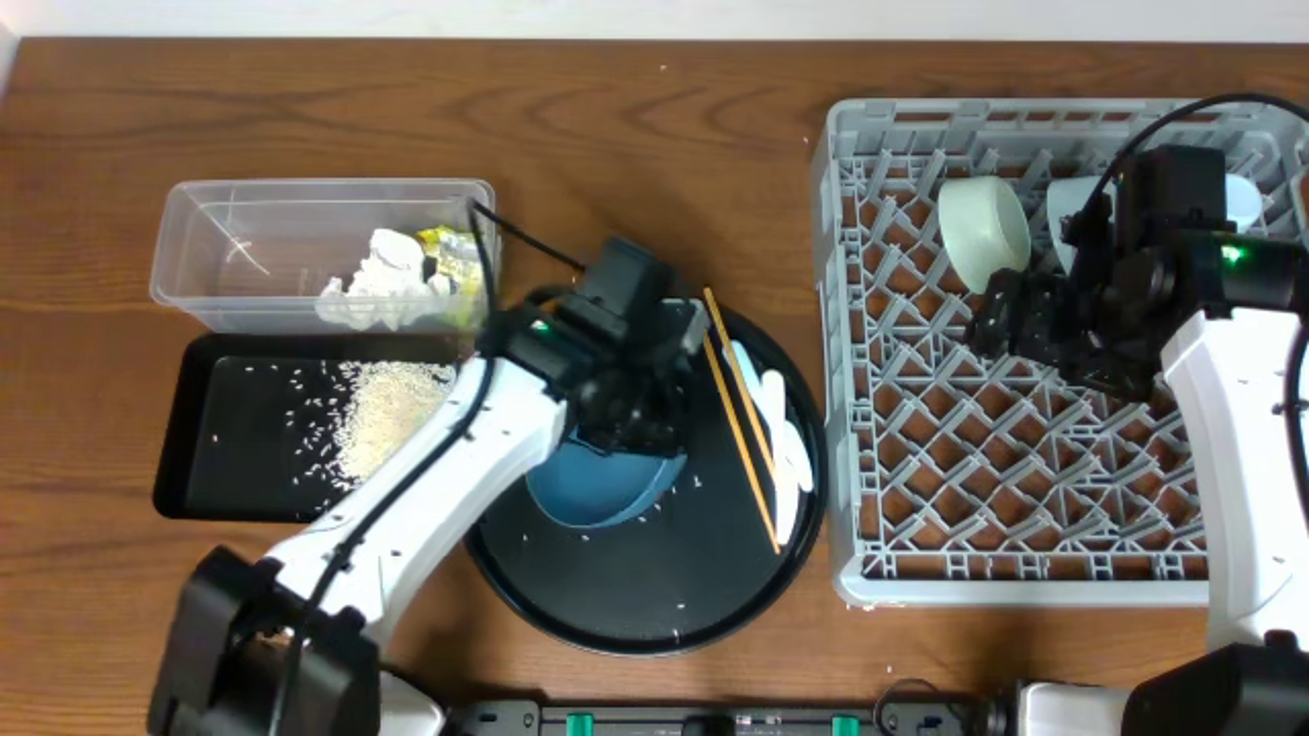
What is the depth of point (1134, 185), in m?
0.598
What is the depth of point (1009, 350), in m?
0.680
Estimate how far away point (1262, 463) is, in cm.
44.6
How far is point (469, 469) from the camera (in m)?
0.488
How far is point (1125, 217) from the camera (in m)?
0.599
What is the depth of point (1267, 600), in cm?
41.5
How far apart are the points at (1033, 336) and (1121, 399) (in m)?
0.092
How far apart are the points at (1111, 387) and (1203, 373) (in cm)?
20.3
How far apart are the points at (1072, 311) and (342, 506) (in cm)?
49.6
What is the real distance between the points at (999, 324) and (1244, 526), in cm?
27.7
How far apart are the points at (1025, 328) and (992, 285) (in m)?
0.043
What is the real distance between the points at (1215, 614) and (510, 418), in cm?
36.8
